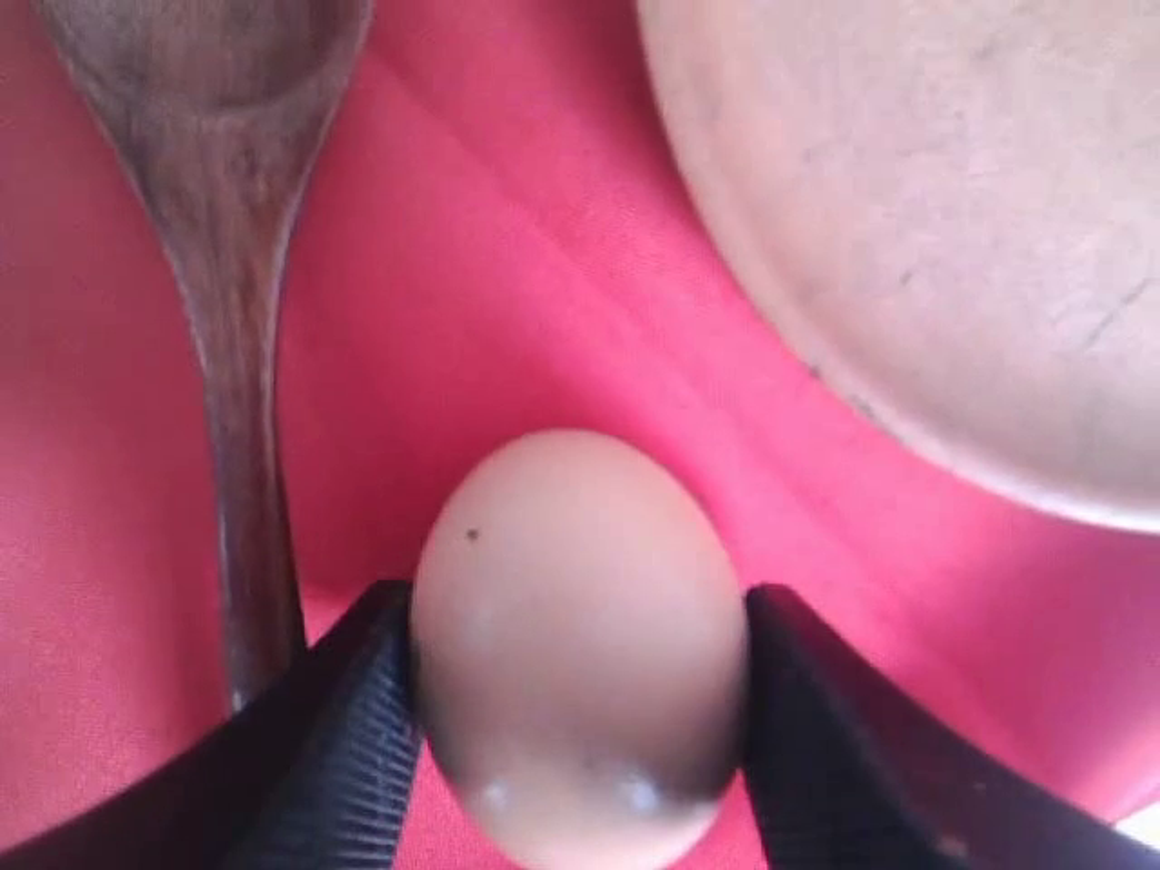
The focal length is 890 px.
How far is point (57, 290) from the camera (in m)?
0.11
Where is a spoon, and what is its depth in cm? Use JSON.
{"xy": [214, 95], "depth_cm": 9.9}
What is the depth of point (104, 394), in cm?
11.5
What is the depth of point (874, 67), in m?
0.10
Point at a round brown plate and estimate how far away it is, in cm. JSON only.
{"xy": [925, 180], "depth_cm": 10.5}
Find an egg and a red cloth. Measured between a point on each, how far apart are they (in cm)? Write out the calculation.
Egg: at (582, 638), depth ≈ 9.5 cm
Red cloth: at (510, 272), depth ≈ 11.3 cm
Gap across the image ≈ 4.2 cm
Depth gap = 11.3 - 9.5 = 1.8 cm
Total distance = √(gap across the image² + depth gap²) = √(4.2² + 1.8²) = 4.6 cm
